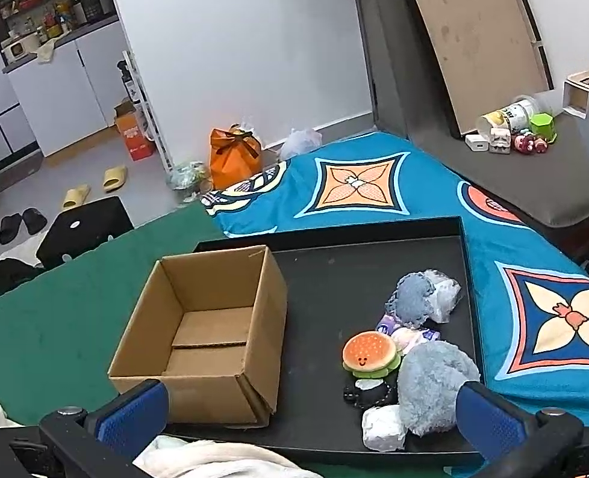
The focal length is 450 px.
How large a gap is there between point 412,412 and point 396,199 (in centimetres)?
42.2

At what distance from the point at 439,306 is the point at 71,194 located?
200.9 cm

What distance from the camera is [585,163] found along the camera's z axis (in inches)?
29.25

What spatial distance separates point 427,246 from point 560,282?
19.4cm

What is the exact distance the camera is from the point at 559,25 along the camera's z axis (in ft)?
2.802

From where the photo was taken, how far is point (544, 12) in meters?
0.880

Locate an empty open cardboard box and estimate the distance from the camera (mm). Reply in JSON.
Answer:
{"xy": [208, 336], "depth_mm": 564}

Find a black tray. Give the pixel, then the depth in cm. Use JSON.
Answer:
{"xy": [347, 264], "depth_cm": 63.0}

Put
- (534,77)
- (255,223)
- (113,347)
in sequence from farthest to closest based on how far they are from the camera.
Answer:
(534,77) > (255,223) > (113,347)

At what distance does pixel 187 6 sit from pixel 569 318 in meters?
1.560

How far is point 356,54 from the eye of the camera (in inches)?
71.22

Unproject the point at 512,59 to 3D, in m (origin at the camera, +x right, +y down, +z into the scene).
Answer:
(0.518, -0.447, 0.935)

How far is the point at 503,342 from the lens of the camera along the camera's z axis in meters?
0.460

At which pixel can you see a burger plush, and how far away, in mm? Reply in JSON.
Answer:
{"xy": [369, 352], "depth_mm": 446}

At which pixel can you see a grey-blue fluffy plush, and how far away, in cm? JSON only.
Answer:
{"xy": [431, 384], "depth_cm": 36.6}

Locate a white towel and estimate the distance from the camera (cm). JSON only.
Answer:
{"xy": [238, 471], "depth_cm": 34.8}

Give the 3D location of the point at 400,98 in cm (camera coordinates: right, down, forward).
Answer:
(22.7, -30.9, 92.5)

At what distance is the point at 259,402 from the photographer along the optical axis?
0.420 meters

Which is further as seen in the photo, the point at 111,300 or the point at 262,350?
the point at 111,300

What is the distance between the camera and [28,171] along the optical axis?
2.727 m

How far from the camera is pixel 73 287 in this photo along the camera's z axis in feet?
2.476

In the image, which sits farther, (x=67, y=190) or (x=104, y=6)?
(x=104, y=6)
